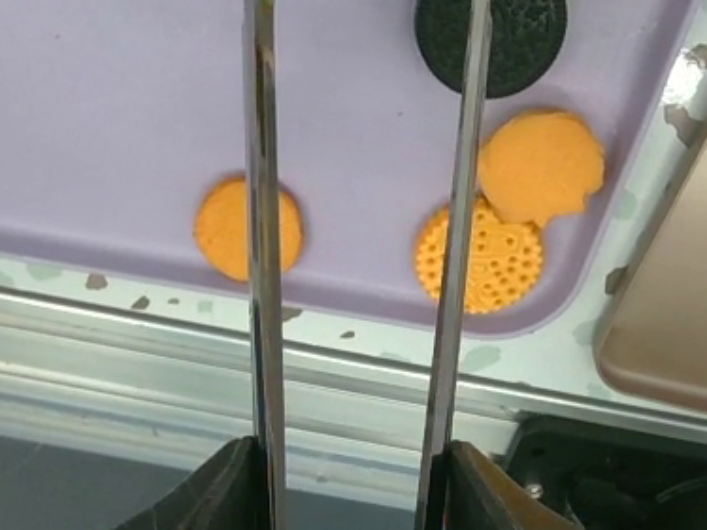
- Fingertip proximity: the black disc at (528, 0) or the purple tray at (10, 80)?
- The black disc
- How far is it, along the gripper's heading, from the fingertips to the orange cookie at (223, 225)? Report lengths in cm.
- 13.9 centimeters
- The orange cookie at (223, 225), left of the hand or right of it?
- Left
